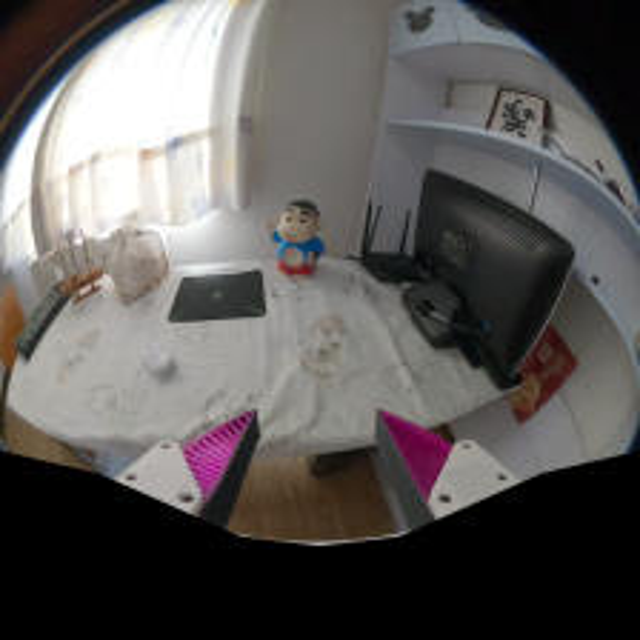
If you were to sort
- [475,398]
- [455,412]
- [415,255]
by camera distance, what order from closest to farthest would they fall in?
1. [455,412]
2. [475,398]
3. [415,255]

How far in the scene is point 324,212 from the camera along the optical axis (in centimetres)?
96.4

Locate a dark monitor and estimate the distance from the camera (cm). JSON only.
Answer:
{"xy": [492, 258], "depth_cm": 41.0}

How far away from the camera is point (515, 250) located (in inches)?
13.62

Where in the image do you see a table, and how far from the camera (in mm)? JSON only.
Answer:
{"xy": [115, 387], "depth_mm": 358}

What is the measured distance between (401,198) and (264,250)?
627 mm

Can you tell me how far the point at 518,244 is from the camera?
337 millimetres

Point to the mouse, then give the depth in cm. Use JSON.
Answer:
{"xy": [158, 358], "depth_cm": 41.4}

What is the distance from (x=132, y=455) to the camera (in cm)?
29.3

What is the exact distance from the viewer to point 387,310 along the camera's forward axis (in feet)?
2.21

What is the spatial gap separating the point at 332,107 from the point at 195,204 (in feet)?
2.05

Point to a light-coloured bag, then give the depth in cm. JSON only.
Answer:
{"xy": [130, 261], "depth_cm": 51.0}

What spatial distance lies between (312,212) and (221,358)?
434 millimetres

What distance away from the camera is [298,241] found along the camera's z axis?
64.5 centimetres

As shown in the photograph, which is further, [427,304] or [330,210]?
[330,210]

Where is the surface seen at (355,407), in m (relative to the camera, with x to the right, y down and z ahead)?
(0.064, 0.161, 0.434)

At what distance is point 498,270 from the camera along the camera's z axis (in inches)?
15.81

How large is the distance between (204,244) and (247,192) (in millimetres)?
318

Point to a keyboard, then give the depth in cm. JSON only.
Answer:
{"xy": [444, 315], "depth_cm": 56.2}

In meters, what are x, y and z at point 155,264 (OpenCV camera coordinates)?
(-0.493, -0.164, 0.617)

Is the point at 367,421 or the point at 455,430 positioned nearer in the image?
the point at 367,421

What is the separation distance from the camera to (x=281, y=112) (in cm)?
67.1
